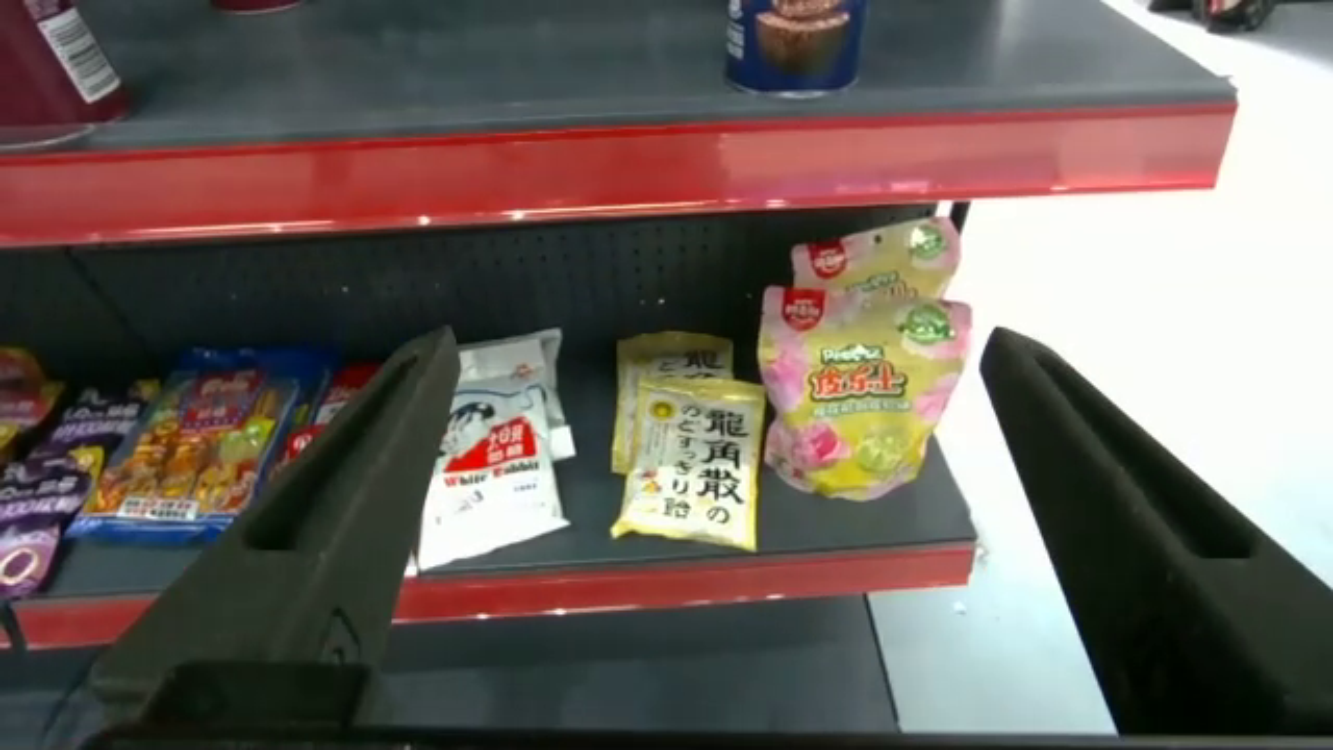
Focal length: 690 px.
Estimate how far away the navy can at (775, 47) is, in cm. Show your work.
Actual size ≈ 6.2 cm
Edge pixels: (725, 47), (859, 47)
Size in the image = 859 − 725 = 134 px
Depth = focal length × actual size / size in the image = 690 × 6.2 / 134 = 31.9 cm
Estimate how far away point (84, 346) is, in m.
0.781
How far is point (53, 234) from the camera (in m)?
0.332
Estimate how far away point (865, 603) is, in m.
1.012
